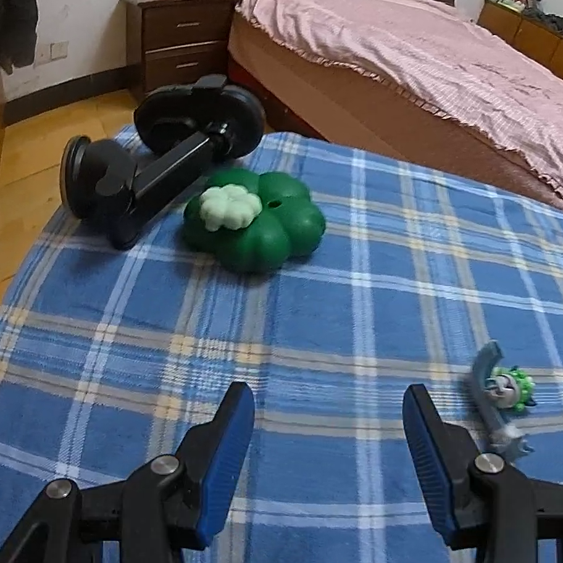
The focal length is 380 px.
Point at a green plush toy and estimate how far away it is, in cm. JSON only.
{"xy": [250, 219], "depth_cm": 22.0}
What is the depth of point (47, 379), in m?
0.16
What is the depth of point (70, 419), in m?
0.15
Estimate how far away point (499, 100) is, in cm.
83.9
